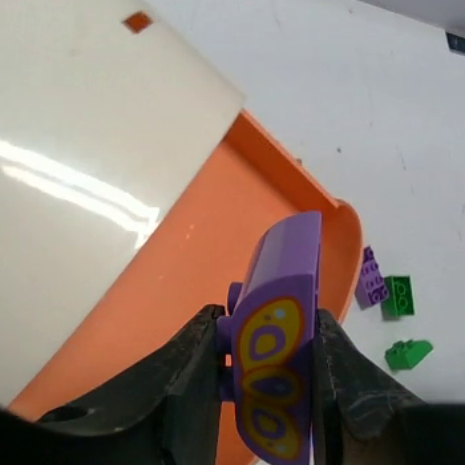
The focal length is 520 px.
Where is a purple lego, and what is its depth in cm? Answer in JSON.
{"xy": [267, 330], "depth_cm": 12.3}
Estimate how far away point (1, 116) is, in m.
0.171
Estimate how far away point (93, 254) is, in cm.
18.2
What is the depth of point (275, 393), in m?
0.127
